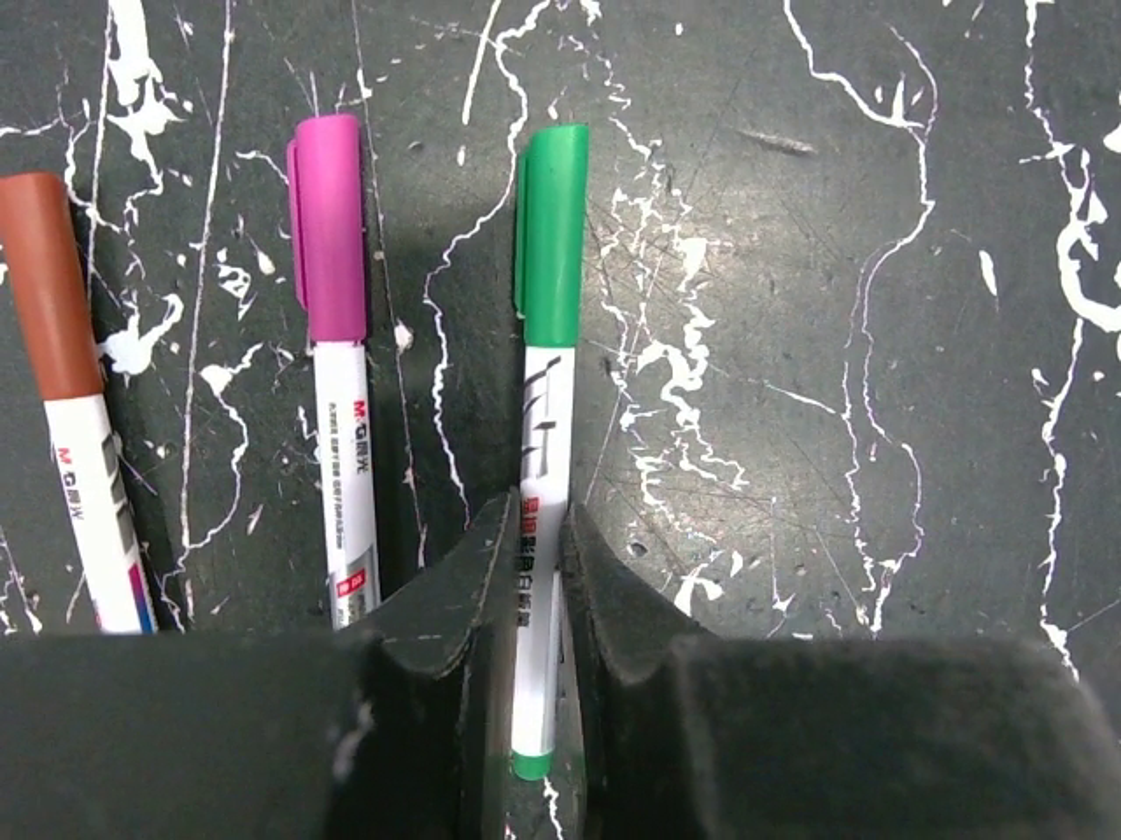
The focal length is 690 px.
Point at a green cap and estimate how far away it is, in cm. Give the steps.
Pixel: (554, 161)
Endpoints: (544, 345), (555, 126)
Apparent size = √((555 - 544)² + (345 - 126)²) = 219 px
Real size ≈ 4.3 cm
Depth = focal length × real size / apparent size = 690 × 4.3 / 219 = 13.5 cm
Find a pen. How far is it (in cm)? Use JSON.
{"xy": [37, 231], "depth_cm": 12.6}
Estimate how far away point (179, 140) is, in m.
0.134
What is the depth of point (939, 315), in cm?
15.2
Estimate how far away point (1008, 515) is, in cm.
16.3
